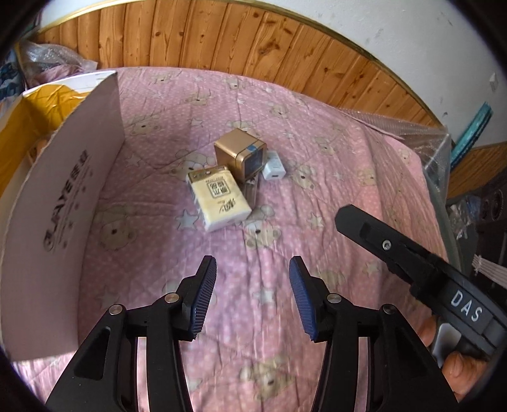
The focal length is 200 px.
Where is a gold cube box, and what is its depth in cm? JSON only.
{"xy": [241, 155], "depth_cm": 22.4}
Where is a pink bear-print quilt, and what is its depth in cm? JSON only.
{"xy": [285, 196], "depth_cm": 27.8}
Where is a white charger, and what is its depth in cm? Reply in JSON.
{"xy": [274, 166], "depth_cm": 27.5}
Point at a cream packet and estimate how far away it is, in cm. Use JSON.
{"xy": [219, 198], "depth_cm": 21.6}
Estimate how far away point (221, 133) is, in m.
0.31
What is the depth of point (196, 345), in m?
0.16
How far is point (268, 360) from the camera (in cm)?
16.5
